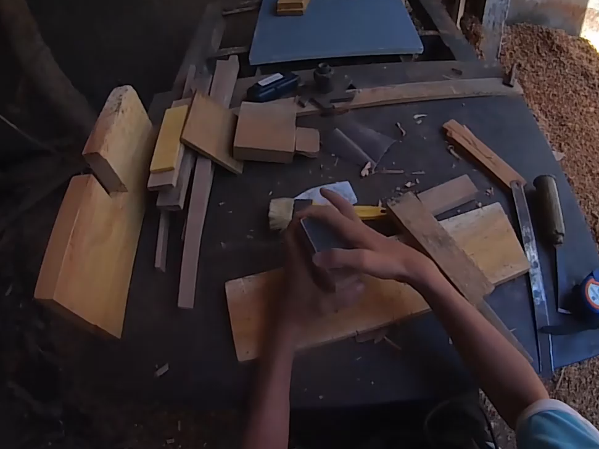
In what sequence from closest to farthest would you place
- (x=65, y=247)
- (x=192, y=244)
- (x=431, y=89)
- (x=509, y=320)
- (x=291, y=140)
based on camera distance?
1. (x=65, y=247)
2. (x=509, y=320)
3. (x=192, y=244)
4. (x=291, y=140)
5. (x=431, y=89)

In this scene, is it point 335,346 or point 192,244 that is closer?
point 335,346

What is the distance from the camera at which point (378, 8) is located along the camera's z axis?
870 mm

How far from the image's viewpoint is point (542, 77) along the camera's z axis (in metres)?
1.364

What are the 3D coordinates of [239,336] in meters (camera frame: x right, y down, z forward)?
(-0.076, 0.142, 0.464)

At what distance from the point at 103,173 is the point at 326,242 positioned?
14.36 inches

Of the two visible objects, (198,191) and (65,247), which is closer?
(65,247)

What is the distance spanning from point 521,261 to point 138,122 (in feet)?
2.080

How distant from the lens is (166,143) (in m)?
0.551

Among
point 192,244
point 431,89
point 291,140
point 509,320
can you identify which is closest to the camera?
point 509,320

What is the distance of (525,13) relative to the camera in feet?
4.392

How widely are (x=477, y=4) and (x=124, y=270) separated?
4.577 ft

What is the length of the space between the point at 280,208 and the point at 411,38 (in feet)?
1.803

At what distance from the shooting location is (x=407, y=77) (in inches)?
27.88

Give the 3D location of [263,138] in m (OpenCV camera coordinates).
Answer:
(-0.057, -0.135, 0.589)

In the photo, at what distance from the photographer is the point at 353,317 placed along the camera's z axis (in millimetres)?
459

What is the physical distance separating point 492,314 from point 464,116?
1.250 feet

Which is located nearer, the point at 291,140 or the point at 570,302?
the point at 570,302

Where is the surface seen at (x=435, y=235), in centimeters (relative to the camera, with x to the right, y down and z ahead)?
(17.6, 1.6, 47.1)

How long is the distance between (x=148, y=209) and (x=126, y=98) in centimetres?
18.7

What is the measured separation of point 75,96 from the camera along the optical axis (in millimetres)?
1208

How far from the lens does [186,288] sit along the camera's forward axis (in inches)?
19.45

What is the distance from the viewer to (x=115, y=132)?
521 millimetres
